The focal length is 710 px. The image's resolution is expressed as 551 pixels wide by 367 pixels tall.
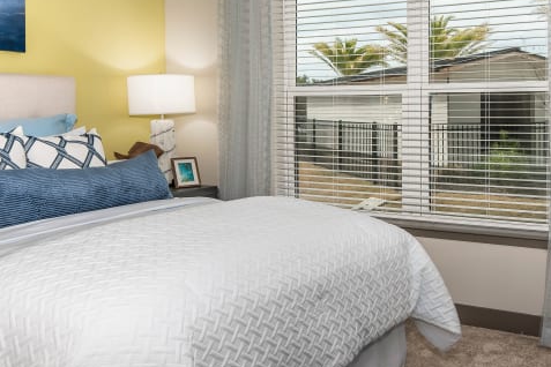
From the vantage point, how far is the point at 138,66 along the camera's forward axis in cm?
476

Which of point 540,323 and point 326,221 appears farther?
point 540,323

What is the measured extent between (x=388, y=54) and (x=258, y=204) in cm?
188

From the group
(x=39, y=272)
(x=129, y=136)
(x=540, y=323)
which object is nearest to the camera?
(x=39, y=272)

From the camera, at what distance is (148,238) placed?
207 centimetres

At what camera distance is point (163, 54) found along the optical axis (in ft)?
16.4

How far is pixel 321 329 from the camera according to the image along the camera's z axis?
2.16m

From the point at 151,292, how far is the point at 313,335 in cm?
65

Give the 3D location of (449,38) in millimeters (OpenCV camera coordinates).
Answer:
(964, -819, 4163)

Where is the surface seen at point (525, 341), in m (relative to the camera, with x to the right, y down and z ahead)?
(1.26, 0.81, 3.90)

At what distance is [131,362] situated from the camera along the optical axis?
4.85 feet

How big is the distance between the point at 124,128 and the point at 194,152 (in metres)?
0.54

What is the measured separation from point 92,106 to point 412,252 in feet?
7.90

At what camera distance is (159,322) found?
5.13 ft

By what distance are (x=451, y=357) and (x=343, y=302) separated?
1.47m

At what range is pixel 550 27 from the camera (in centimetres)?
374

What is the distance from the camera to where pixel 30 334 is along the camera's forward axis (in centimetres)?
152

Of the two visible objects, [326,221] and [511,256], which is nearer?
[326,221]

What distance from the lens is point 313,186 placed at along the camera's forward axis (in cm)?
463

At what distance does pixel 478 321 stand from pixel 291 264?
232 centimetres

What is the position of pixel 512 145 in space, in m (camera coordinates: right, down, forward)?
(1.26, -0.21, 4.07)

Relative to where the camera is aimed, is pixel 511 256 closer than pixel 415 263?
No

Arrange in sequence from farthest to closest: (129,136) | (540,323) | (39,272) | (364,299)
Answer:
(129,136) → (540,323) → (364,299) → (39,272)
